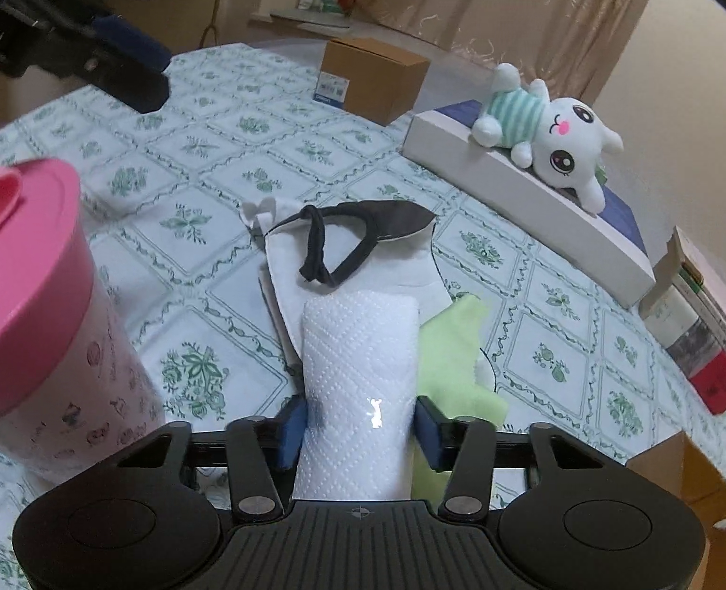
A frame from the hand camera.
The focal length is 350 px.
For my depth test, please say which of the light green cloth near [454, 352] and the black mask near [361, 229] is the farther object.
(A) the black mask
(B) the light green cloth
(A) the black mask
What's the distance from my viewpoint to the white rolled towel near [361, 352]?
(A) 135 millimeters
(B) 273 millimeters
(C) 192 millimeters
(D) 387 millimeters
(A) 135 millimeters
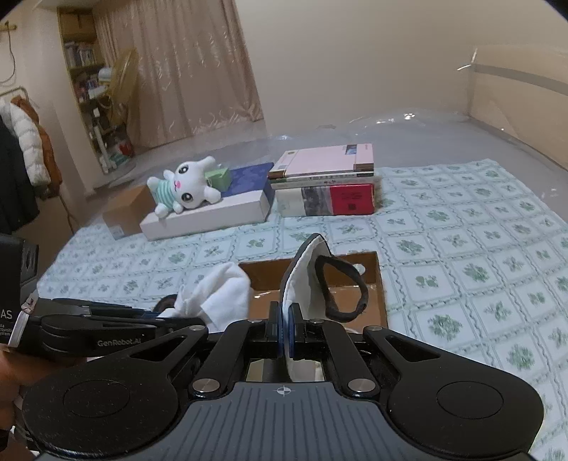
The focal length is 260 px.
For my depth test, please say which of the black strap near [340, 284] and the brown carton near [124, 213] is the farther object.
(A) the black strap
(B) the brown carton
(B) the brown carton
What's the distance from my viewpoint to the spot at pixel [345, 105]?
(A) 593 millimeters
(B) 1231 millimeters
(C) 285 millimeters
(B) 1231 millimeters
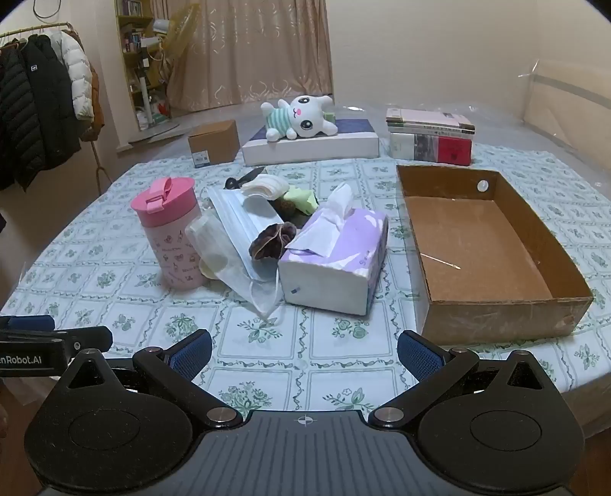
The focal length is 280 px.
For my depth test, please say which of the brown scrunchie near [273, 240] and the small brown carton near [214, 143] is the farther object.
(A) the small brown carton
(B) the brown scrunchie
(A) the small brown carton
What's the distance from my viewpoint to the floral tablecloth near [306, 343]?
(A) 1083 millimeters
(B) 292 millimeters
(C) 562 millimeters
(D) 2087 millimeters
(B) 292 millimeters
